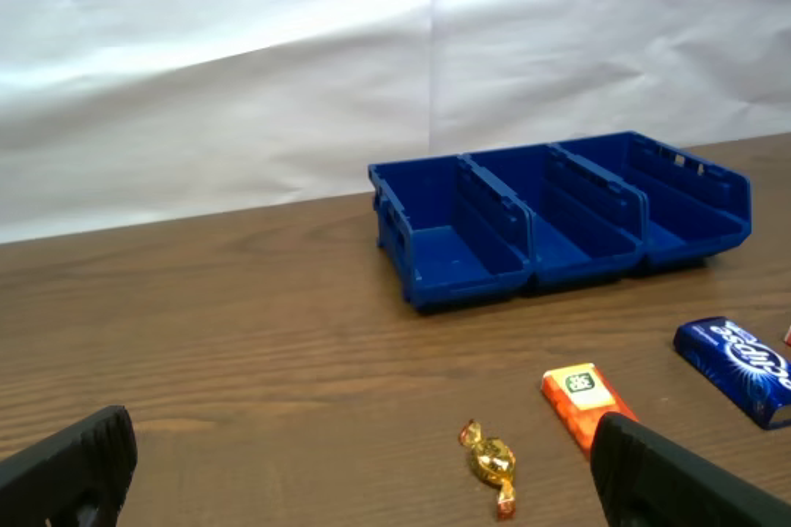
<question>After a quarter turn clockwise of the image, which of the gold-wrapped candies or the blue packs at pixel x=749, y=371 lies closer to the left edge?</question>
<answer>the gold-wrapped candies</answer>
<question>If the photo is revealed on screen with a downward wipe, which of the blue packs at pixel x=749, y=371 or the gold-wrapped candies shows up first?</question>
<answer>the blue packs</answer>
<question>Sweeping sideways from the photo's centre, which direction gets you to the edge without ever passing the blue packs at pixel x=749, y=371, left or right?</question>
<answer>left</answer>
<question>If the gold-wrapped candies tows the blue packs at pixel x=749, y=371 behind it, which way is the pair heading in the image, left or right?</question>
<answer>left</answer>
